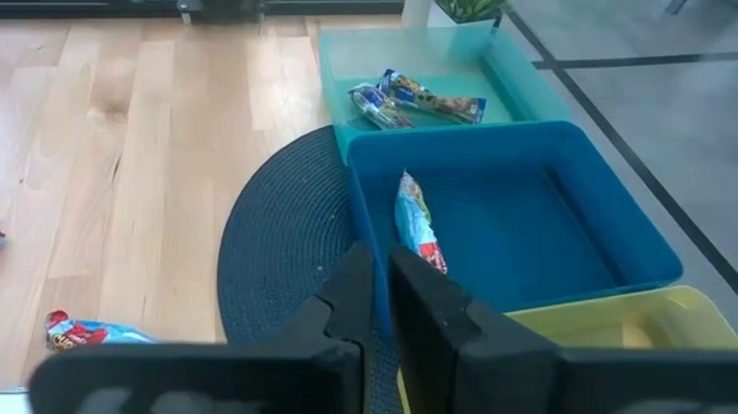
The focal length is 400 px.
1. How far in front of the end effector tip, along its axis, is the blue plastic tray seen at (x=551, y=241)?
Roughly 0.287 m.
2. Give me the side offset to the blue plastic tray seen at (x=551, y=241), measured from the fingertips.
For the blue plastic tray seen at (x=551, y=241): 0.216 m to the right.
